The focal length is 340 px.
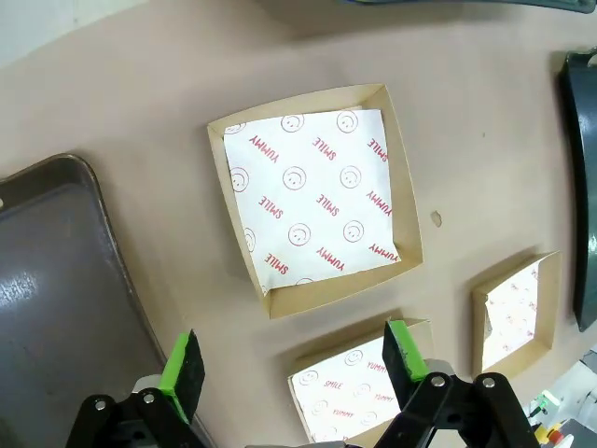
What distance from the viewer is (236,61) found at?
229mm

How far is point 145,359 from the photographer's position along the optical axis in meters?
0.249

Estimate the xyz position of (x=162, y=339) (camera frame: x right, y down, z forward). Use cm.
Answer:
(-11.1, 9.1, 25.3)

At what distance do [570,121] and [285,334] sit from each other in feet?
1.343

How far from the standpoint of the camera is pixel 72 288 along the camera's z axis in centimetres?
22.7

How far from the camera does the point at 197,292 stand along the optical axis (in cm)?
25.3

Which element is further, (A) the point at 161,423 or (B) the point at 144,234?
(B) the point at 144,234

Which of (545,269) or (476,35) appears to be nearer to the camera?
(476,35)

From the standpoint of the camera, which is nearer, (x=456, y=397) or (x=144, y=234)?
(x=456, y=397)

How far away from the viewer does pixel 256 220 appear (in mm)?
252

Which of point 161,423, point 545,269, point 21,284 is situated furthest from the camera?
point 545,269

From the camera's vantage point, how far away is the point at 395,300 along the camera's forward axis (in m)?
0.291

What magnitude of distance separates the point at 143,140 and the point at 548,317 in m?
0.482

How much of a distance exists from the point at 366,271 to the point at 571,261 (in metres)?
0.323

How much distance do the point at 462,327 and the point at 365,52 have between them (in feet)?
0.926

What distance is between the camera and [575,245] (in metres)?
0.345

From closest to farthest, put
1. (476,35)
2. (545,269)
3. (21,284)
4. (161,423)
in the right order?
1. (161,423)
2. (21,284)
3. (476,35)
4. (545,269)

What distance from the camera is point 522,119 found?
0.292m

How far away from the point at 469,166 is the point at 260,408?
0.298 m

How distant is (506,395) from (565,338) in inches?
18.62

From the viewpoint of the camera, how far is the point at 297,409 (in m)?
0.272

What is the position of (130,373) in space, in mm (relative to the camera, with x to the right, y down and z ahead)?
(-145, 125, 248)

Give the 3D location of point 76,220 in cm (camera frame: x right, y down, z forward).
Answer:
(-17.0, -0.6, 22.0)
